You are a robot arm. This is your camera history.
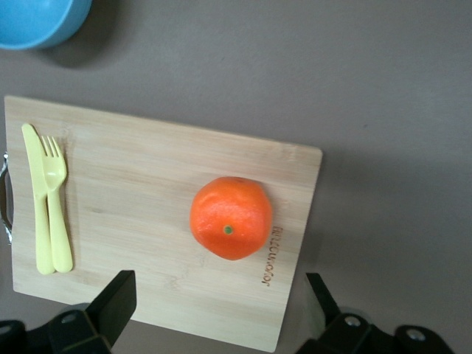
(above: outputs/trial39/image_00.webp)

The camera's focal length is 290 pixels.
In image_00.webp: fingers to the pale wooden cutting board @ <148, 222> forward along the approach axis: 14.6 centimetres
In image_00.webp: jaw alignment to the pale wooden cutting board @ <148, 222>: Left by 8.7 centimetres; up by 0.4 centimetres
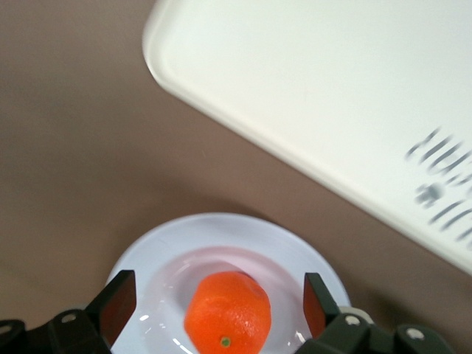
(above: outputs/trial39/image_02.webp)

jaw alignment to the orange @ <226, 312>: Right by 0.2 centimetres; down by 3.8 centimetres
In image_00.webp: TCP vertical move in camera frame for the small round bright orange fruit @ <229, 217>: Up
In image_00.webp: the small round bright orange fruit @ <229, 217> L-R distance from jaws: Right by 0.3 centimetres
